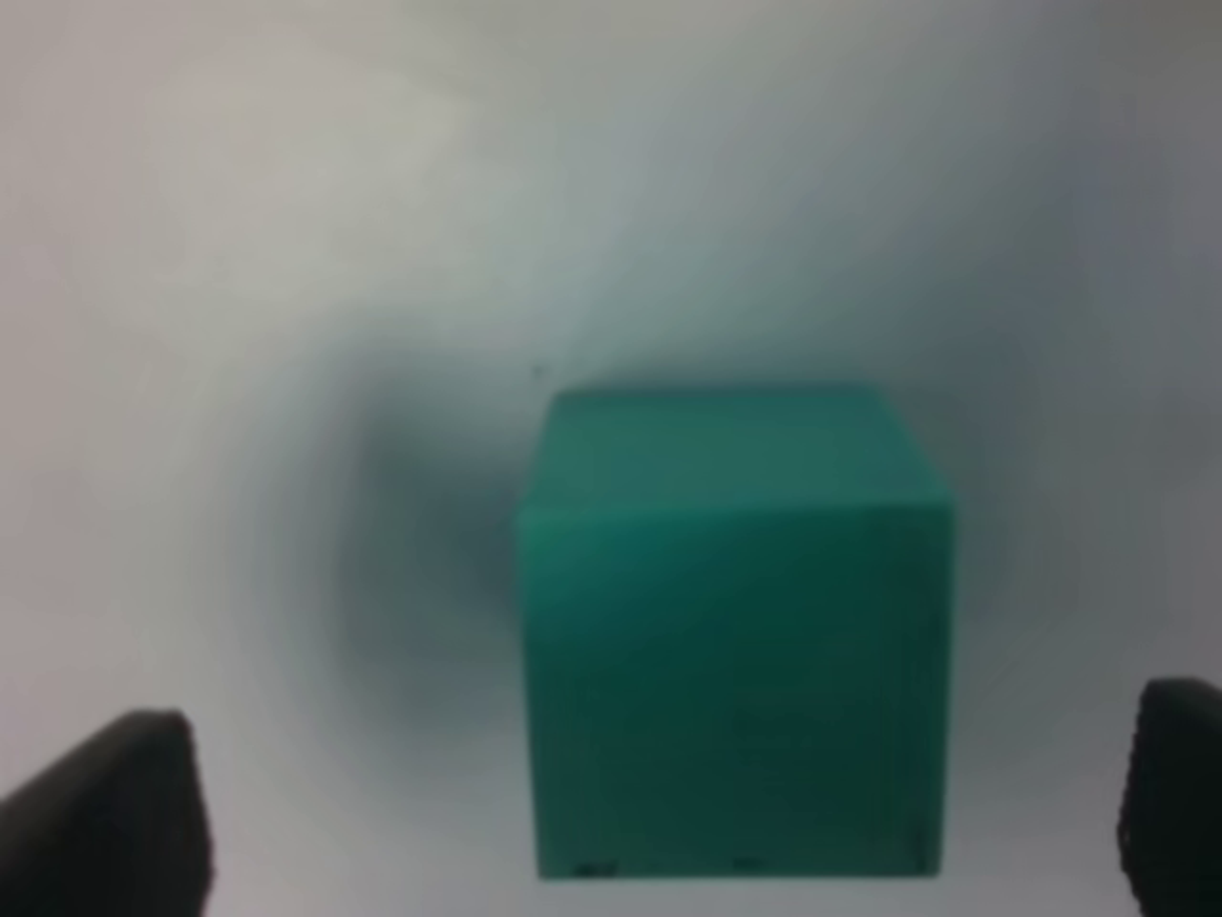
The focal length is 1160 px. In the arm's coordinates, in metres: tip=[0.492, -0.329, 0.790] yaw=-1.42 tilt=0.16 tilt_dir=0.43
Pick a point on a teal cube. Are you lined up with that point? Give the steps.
Teal cube: pixel (736, 633)
Spot straight below the gripper: (639, 749)
Error right in the image ≈ 0.009 m
Error up in the image ≈ 0.017 m
Image right, in the arm's axes = (cos(yaw), sin(yaw)) = (cos(-1.42), sin(-1.42)) = (0.150, -0.989)
Image up, in the arm's axes = (-sin(yaw), cos(yaw)) = (0.989, 0.150)
Move = error right × image right + error up × image up = 0.009 × (0.150, -0.989) + 0.017 × (0.989, 0.150) = (0.018, -0.006) m
New position = tip + move = (0.492, -0.329) + (0.018, -0.006) = (0.510, -0.335) m
Distance to move = √(0.018² + (-0.006)²) = 0.019 m
Lined up (within 0.02 m)? 0.019 < 0.02, so yes
